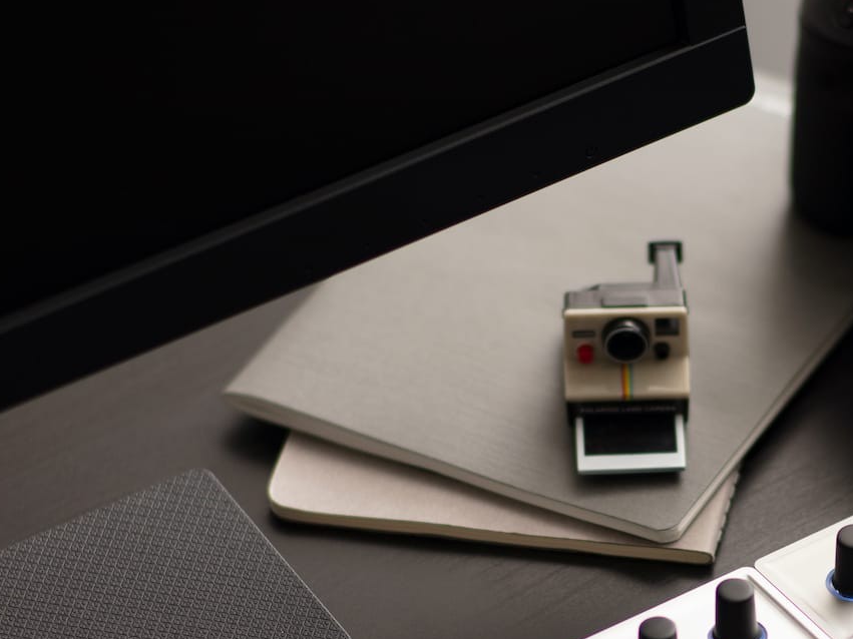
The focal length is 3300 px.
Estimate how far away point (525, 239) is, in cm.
100.9
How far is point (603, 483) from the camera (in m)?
0.933
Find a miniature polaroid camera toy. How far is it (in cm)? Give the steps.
Position in the image: (629, 372)
Opposite edges: (619, 472), (655, 242)
Size in the image = √((655 − 619)² + (472 − 242)²) = 233 px
True size ≈ 6.6 cm
Depth = focal length × true size ÷ size in the image = 3300 × 6.6 ÷ 233 = 93.5 cm
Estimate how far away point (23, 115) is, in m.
0.806
